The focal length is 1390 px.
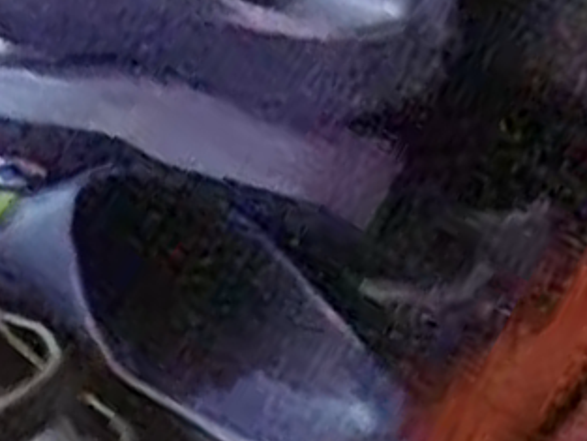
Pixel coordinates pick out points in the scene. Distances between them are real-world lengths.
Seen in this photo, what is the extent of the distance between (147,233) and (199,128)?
5.2 centimetres

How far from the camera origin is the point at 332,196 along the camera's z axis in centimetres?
61.8

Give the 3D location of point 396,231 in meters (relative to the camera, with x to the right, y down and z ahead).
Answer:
(0.045, 0.005, 0.627)

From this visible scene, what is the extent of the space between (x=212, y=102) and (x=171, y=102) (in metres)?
0.020

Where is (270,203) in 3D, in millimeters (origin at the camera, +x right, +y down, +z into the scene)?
(-10, -8, 621)

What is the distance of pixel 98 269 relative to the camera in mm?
605

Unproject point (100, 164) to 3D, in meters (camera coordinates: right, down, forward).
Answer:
(-0.087, -0.025, 0.625)

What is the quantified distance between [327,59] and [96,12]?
0.387ft

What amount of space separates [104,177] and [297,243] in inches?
3.65

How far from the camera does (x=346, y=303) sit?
0.647 m

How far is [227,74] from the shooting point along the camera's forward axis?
0.600 metres

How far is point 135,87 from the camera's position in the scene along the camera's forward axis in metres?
0.620

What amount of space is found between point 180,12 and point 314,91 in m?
0.068

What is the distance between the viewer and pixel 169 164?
626 mm

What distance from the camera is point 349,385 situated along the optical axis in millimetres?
603

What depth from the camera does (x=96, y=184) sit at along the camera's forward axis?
606mm

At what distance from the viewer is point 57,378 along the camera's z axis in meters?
0.538

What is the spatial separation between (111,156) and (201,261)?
6.4 cm
